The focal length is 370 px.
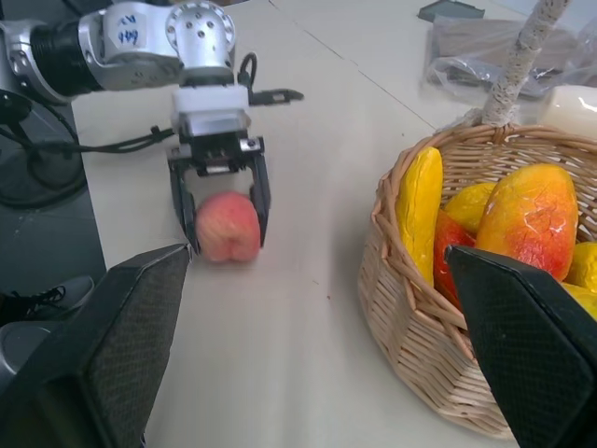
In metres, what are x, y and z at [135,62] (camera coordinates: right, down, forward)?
(-0.118, -0.119, 0.274)

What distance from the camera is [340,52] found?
567 millimetres

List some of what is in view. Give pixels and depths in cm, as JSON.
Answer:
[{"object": "banana", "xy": [417, 217], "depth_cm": 24.5}]

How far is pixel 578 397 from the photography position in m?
0.06

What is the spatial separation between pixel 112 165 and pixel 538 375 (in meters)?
0.41

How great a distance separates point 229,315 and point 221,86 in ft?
0.57

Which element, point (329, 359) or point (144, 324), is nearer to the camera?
point (144, 324)

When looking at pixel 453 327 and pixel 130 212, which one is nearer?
pixel 453 327

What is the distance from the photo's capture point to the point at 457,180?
29.9 cm

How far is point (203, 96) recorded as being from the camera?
0.885 feet

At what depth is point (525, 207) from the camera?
0.23 m

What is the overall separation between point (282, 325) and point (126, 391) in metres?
0.22

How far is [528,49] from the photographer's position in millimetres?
224

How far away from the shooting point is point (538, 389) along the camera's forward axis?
64 millimetres

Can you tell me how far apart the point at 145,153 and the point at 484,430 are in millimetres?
386

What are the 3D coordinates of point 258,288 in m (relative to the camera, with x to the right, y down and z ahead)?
(-0.028, 0.054, 0.295)

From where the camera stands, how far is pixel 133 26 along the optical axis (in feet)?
0.87

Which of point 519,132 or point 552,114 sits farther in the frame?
point 552,114
